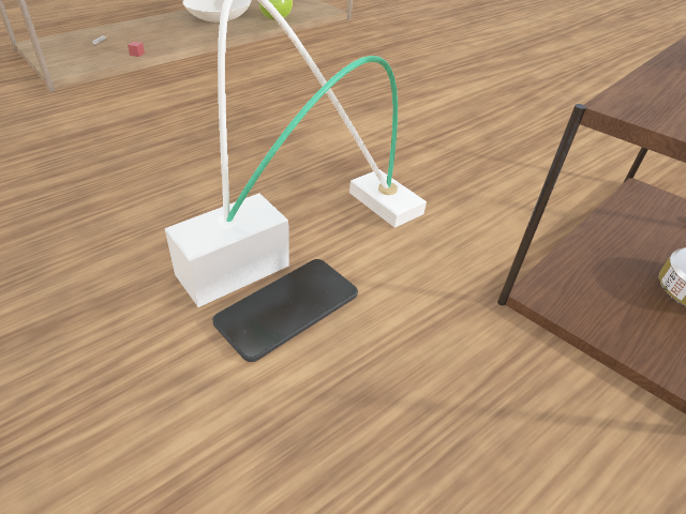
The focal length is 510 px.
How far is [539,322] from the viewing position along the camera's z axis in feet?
1.917

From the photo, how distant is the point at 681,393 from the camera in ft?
1.688

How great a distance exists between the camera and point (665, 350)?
21.77 inches

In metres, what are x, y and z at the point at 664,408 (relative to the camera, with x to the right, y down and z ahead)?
(0.308, 0.146, 0.518)

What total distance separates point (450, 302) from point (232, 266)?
25.6 centimetres

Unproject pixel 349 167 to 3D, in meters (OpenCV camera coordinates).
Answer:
(0.010, -0.142, 0.808)

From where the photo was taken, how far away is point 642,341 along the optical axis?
0.561m

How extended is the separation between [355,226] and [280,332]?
21.6 centimetres

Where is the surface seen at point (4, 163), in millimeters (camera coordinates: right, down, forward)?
(-536, -149, 763)

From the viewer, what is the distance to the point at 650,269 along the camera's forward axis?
0.647 metres

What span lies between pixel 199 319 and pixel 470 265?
1.111 feet

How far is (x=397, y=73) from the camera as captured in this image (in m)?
1.094

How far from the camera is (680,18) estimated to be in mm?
1447

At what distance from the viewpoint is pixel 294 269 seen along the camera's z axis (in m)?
0.628

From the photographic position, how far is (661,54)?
54.6 cm

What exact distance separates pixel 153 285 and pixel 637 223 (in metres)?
0.636
